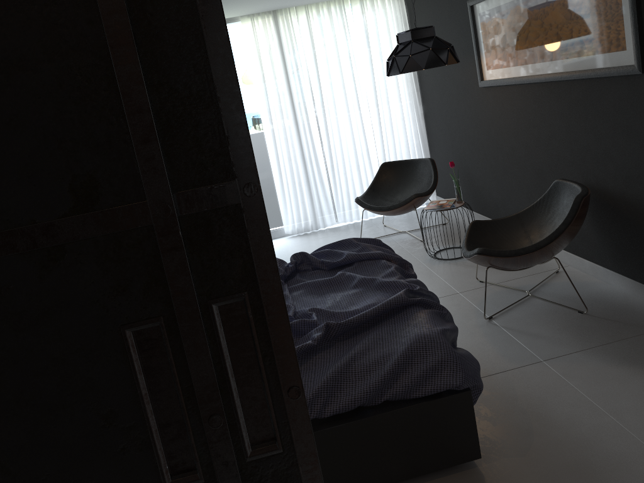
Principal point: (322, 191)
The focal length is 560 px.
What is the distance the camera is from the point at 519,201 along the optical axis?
4590 millimetres

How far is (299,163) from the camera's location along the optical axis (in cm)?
631

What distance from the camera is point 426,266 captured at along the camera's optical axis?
456 cm

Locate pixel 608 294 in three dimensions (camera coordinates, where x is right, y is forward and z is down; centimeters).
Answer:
(179, 347, 64)

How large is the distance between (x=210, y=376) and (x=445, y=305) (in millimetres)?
3117

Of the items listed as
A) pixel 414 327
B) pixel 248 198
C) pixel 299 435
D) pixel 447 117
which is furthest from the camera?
pixel 447 117

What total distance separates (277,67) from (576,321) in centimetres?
408

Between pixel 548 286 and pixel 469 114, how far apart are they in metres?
1.99

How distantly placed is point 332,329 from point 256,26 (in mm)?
4394

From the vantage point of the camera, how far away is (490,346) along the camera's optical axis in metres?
3.11

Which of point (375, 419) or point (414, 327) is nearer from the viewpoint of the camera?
point (375, 419)

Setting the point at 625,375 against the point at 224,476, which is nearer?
the point at 224,476

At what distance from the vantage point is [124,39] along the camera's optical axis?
0.76 m

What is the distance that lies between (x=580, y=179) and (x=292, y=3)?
3402mm

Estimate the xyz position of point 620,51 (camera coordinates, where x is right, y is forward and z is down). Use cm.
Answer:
(164, 305, -77)

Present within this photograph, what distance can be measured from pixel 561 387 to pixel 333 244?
147 centimetres

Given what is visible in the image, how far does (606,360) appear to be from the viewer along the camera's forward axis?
2.76m

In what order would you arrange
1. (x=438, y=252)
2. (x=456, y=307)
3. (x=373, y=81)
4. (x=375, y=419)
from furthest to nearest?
(x=373, y=81)
(x=438, y=252)
(x=456, y=307)
(x=375, y=419)

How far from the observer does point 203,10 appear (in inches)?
31.0

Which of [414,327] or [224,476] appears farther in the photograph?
[414,327]

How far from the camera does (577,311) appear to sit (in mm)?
3319

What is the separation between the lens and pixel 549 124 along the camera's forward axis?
390 cm

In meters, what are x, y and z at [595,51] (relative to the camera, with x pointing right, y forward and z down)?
(1.60, 3.25, -0.82)
